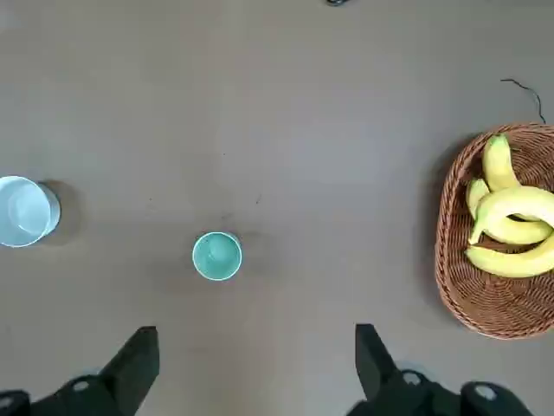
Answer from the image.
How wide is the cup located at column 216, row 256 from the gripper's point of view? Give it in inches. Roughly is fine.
about 3 inches
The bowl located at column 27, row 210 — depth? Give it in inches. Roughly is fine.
about 23 inches
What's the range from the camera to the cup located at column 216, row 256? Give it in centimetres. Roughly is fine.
about 58 centimetres
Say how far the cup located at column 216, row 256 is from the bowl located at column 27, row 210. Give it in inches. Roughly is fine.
about 14 inches
